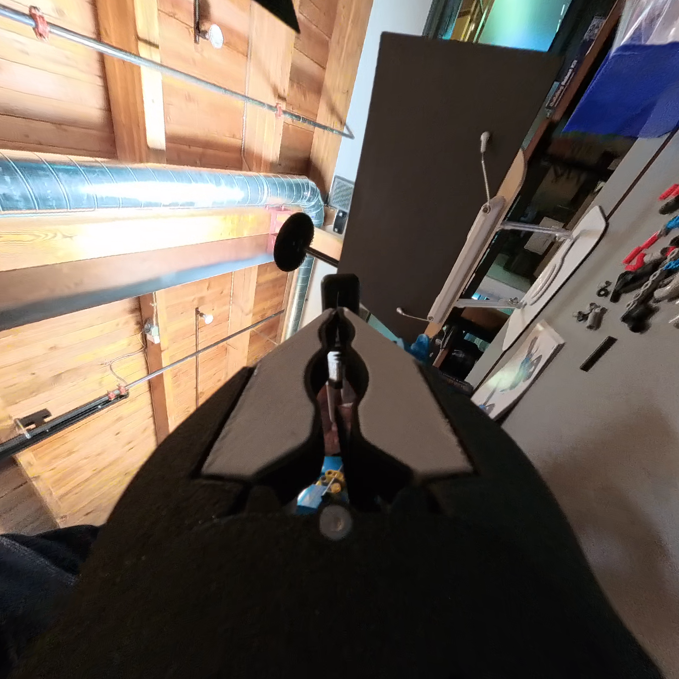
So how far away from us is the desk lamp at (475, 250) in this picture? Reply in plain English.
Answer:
The depth is 0.42 m.
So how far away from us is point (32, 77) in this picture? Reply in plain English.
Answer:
The depth is 1.65 m.
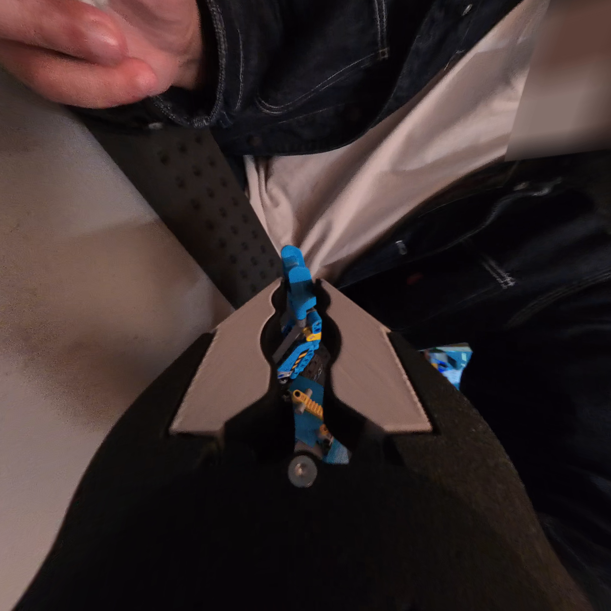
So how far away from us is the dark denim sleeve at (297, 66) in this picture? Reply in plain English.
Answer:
The depth is 0.25 m.
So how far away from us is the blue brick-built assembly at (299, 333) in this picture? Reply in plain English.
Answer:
The depth is 0.15 m.
